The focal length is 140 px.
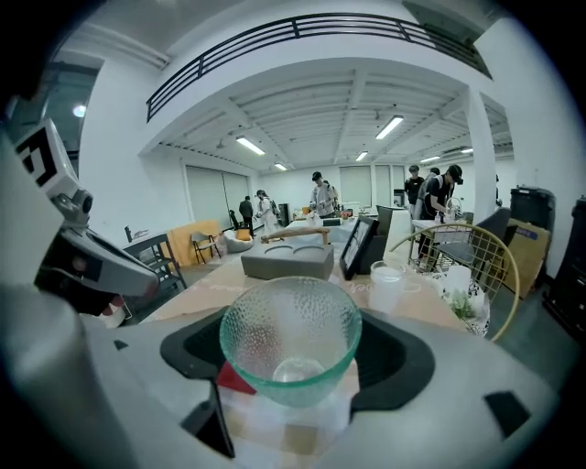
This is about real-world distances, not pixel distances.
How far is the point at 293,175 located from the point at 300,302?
571.0 cm

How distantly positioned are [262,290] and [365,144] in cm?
526.2

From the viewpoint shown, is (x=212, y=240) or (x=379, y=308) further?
(x=212, y=240)

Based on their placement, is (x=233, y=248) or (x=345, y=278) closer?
(x=345, y=278)

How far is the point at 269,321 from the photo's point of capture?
0.327 ft

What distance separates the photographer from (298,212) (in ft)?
17.740

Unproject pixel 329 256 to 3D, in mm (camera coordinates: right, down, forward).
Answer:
(82, 40, 314)

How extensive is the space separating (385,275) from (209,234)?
12.507 ft

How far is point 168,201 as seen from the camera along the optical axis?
228.5 centimetres

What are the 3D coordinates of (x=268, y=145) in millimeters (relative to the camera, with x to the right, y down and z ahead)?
(-682, -2561, 3313)

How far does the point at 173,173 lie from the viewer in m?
2.305

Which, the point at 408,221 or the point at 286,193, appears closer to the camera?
the point at 408,221

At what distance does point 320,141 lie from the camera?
3.486 meters

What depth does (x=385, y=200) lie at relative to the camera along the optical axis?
4.951 meters

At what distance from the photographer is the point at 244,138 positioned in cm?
222.1

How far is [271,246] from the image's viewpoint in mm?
416

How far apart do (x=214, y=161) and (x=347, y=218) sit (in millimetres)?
3955
